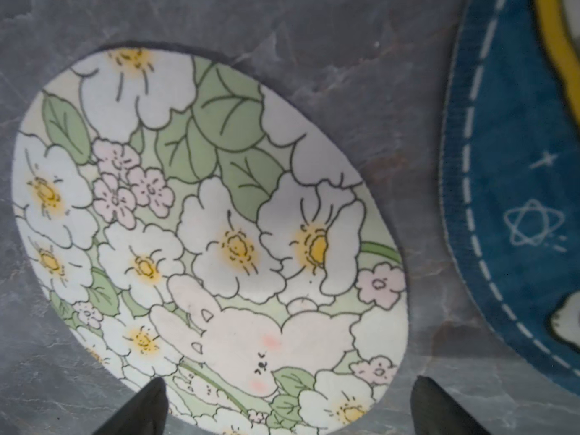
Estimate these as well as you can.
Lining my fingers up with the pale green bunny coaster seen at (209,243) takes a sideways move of 3 centimeters to the left.
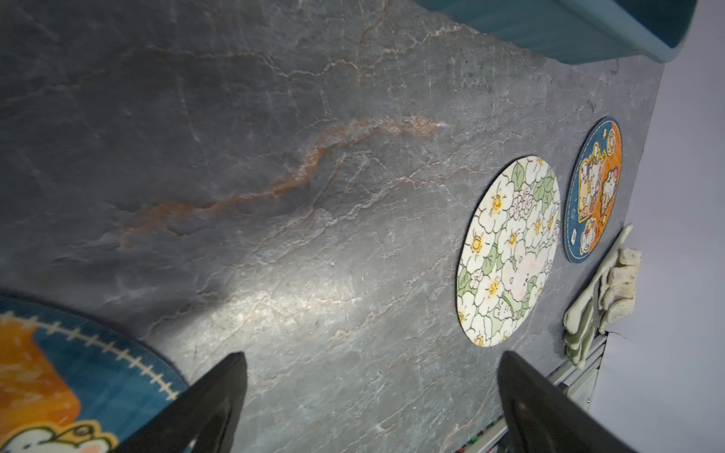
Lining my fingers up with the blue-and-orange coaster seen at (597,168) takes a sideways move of 30 centimeters to the right.
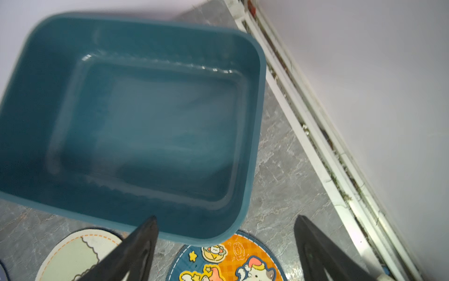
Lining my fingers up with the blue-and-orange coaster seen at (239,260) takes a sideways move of 2 centimeters to the right.
